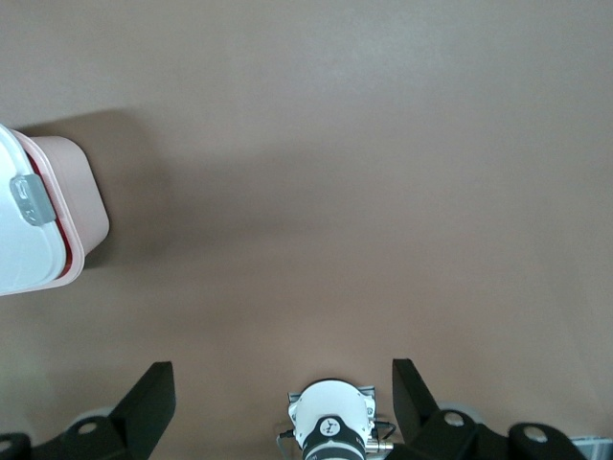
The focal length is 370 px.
proximity winner the lid at x=19, y=259 vs the spot at pixel x=167, y=102: lid at x=19, y=259
the pink tub at x=77, y=192 observed depth (m): 0.56
nearer the camera, the spot at pixel x=175, y=139 or the spot at pixel x=56, y=267: spot at pixel x=56, y=267
